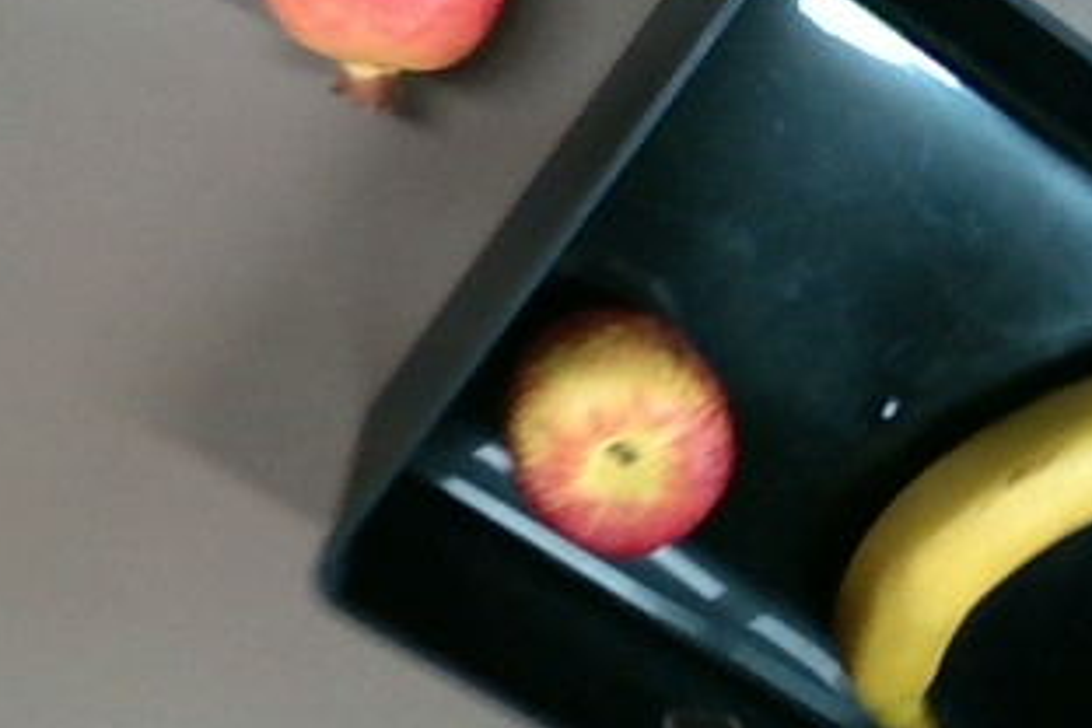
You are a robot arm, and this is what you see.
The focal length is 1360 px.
<question>What does the apple @ [621, 414] measure across (centimeters)? Roughly is fine. Say it as you would aloud.</question>
<answer>Seven centimetres.</answer>
<question>Estimate the distance between the camera and the apple @ [621, 414]. Report lengths in centimeters. Roughly is fine. Say it as you would aloud.</question>
<answer>Forty centimetres.</answer>
